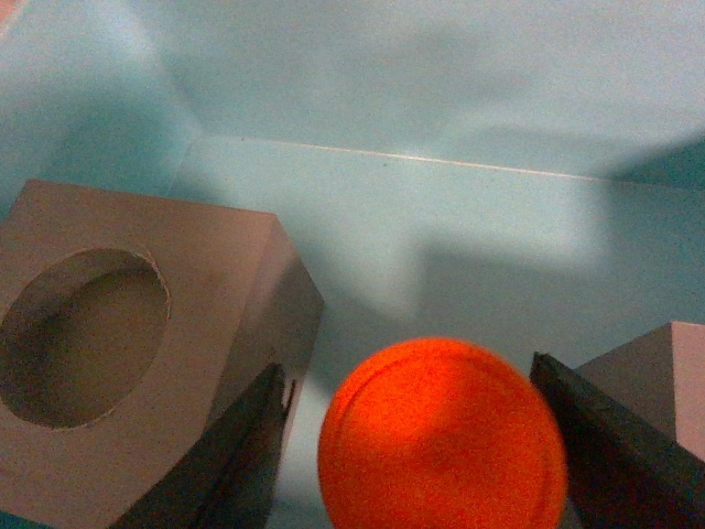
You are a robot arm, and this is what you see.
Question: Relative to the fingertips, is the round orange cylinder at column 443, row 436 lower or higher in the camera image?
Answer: Lower.

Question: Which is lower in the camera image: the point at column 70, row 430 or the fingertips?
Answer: The point at column 70, row 430.

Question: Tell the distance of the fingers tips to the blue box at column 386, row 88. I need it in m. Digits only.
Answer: 0.151

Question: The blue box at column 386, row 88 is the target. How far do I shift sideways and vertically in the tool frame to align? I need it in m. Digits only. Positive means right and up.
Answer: [0.007, 0.040]

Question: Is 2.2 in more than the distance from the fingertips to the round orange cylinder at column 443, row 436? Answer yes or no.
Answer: Yes.

